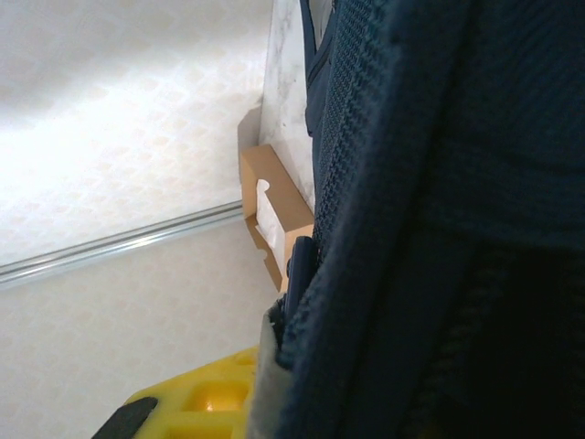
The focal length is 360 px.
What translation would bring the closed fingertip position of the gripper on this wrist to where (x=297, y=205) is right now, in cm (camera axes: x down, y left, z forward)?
(-6.5, -0.8, 50.6)

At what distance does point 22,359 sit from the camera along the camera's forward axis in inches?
28.50

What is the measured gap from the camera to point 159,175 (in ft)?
2.362

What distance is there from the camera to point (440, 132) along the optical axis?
0.048 m

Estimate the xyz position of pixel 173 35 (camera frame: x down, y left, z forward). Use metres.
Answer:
(-0.252, 0.160, 0.480)

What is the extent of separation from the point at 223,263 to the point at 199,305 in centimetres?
11.7

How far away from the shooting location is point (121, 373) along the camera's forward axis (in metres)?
0.741

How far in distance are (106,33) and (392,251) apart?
517 millimetres

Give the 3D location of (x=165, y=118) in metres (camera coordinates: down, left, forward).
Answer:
(-0.174, 0.211, 0.599)

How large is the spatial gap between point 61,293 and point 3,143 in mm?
411

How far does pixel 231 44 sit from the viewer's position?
1.749ft

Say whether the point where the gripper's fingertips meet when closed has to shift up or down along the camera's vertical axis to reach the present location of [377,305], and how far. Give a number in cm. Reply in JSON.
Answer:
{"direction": "up", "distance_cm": 2.4}

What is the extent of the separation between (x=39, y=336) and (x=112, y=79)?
580 mm

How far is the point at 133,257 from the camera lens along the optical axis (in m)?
0.862

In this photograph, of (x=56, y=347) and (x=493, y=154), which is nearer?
(x=493, y=154)

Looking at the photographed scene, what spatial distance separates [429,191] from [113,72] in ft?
1.807

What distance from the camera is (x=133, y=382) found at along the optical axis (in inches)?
28.99

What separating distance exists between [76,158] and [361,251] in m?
0.661

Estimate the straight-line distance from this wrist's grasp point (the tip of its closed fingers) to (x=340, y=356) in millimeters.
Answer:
46

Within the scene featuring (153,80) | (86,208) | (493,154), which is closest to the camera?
(493,154)

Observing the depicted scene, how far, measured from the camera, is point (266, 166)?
0.651 meters

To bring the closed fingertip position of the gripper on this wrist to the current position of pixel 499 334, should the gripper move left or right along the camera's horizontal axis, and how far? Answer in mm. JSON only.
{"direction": "right", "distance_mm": 33}

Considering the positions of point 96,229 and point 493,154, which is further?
point 96,229

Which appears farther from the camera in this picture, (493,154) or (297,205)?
(297,205)

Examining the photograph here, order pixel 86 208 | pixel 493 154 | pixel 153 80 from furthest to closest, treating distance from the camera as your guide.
pixel 86 208 → pixel 153 80 → pixel 493 154

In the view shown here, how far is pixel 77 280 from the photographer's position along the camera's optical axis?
81.5cm

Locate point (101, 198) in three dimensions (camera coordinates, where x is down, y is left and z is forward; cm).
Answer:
(-4.7, 37.7, 70.8)
